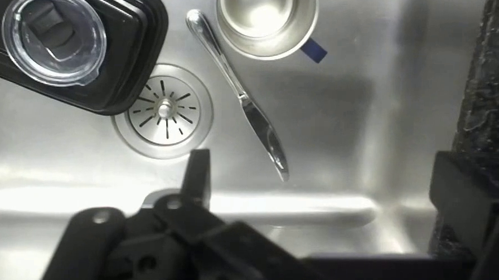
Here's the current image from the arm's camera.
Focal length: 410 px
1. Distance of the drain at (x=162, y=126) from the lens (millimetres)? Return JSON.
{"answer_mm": 469}
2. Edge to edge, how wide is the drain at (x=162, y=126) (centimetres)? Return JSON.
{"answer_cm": 11.2}
